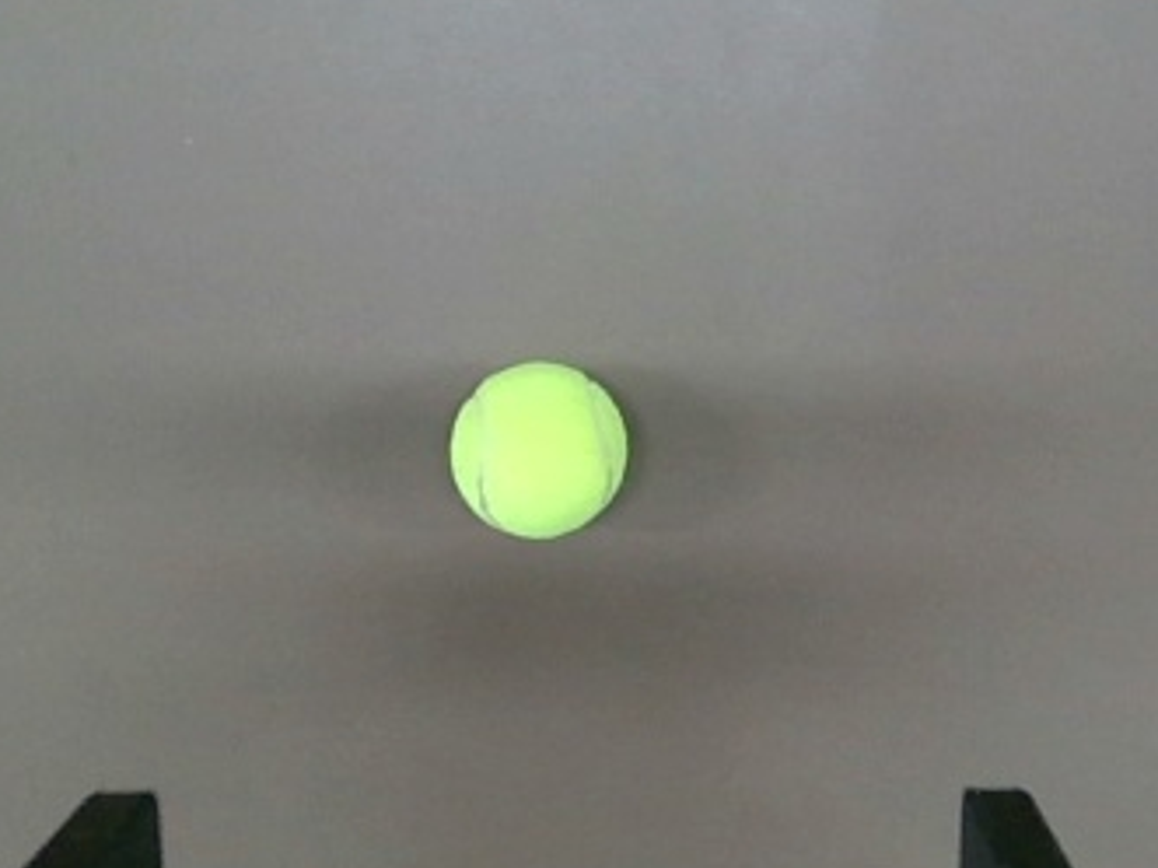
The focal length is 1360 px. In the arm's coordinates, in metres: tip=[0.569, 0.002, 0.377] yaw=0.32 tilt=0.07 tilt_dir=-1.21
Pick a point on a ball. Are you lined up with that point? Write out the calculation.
Ball: pixel (544, 453)
Where the gripper would land: (621, 324)
Error right in the picture ≈ -0.027 m
Error up in the picture ≈ -0.037 m
Picture right, in the arm's axes = (cos(yaw), sin(yaw)) = (cos(0.32), sin(0.32)) = (0.949, 0.315)
Picture up, in the arm's axes = (-sin(yaw), cos(yaw)) = (-0.315, 0.949)
Move = error right · picture right + error up · picture up = -0.027 · (0.949, 0.315) + (-0.037) · (-0.315, 0.949) = (-0.014, -0.044) m
New position = tip + move = (0.569, 0.002) + (-0.014, -0.044) = (0.555, -0.042) m
Length of the move = √((-0.014)² + (-0.044)²) = 0.046 m
Lined up (within 0.02 m)? 0.046 ≥ 0.02, so no
